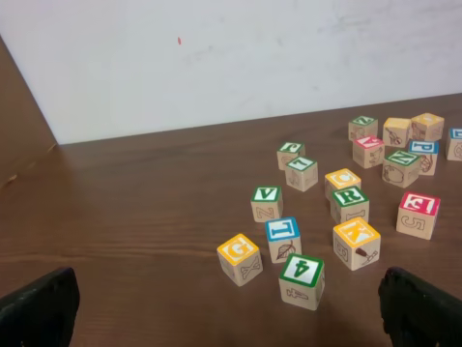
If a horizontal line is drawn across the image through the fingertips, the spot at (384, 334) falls below it.
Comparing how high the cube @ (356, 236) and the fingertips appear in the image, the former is higher.
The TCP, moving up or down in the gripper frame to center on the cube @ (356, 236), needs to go 9.9 centimeters down.
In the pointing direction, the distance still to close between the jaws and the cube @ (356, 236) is 15.4 centimeters.
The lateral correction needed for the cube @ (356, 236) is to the right.
